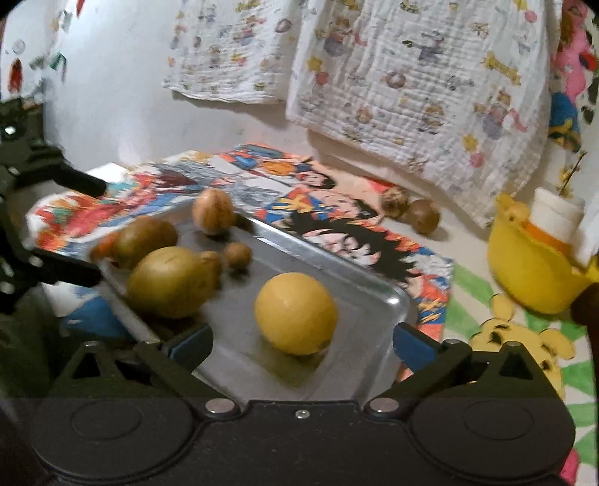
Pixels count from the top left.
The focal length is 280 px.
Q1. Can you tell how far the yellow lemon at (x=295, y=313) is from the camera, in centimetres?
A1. The camera is 17.0 cm from the yellow lemon at (x=295, y=313).

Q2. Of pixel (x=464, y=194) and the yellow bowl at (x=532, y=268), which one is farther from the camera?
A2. That's pixel (x=464, y=194).

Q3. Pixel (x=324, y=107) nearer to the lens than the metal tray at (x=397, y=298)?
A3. No

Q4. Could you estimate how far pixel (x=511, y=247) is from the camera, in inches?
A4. The camera is 11.2 in from pixel (x=511, y=247).

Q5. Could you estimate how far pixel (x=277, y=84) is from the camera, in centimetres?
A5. About 50.3 cm from the camera.

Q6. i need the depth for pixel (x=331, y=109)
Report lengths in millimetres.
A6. It's roughly 456 mm from the lens.

